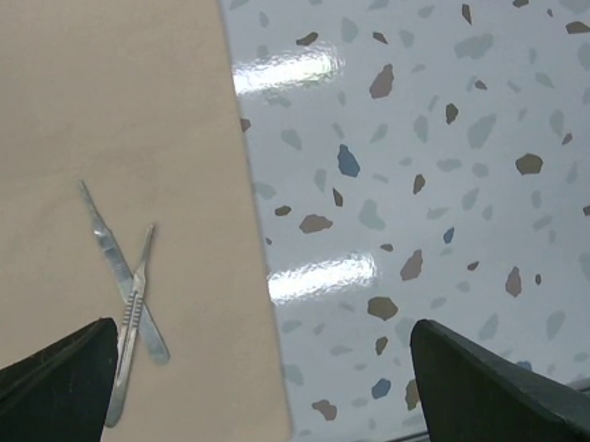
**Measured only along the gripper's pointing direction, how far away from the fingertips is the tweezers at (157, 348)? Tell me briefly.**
10.0 centimetres forward.

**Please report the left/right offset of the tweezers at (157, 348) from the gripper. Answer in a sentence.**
It comes to 7.1 centimetres left.

